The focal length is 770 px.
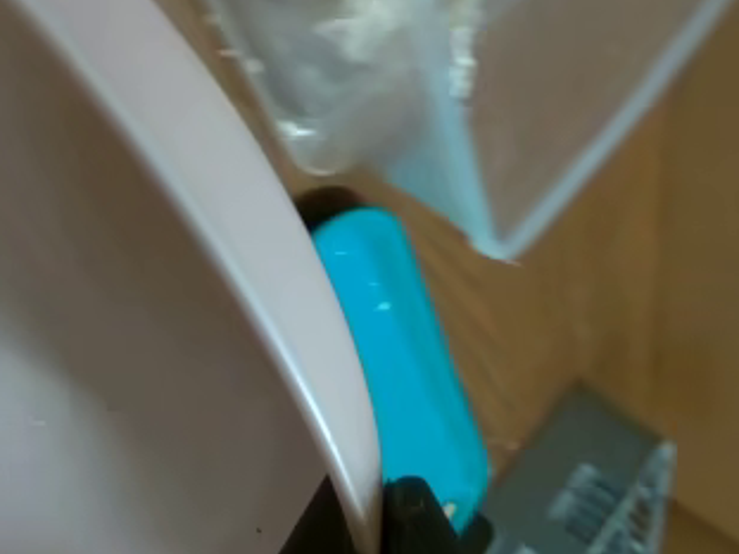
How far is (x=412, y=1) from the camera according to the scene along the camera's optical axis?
0.18 metres

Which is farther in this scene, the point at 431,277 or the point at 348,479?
the point at 431,277

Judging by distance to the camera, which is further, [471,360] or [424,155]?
[471,360]

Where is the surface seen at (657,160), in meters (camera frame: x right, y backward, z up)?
(0.249, -0.660, 0.101)

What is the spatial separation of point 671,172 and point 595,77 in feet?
1.38

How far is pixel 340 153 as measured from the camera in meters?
0.34

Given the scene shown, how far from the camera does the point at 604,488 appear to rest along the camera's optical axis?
71.0 centimetres

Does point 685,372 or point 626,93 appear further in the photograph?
point 685,372

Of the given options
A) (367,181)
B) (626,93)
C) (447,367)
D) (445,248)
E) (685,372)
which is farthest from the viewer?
(685,372)

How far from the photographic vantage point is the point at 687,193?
0.70 m

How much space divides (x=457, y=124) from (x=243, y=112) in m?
0.11

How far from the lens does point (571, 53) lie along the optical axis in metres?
0.33

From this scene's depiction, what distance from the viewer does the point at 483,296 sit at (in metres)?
0.53

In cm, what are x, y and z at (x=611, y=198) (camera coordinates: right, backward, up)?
(19.6, -62.0, 6.4)

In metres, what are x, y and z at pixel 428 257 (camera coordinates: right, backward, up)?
(0.035, -0.449, 0.012)

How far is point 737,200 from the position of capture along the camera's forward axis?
668mm

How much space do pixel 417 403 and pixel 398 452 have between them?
0.04m

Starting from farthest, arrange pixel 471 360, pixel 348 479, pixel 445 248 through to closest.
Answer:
pixel 471 360
pixel 445 248
pixel 348 479

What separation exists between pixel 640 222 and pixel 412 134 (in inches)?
19.97

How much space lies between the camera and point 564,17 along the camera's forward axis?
341 mm

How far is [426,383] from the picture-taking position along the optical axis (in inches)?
20.24

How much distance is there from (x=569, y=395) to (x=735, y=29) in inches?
14.69

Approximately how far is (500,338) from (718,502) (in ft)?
2.48
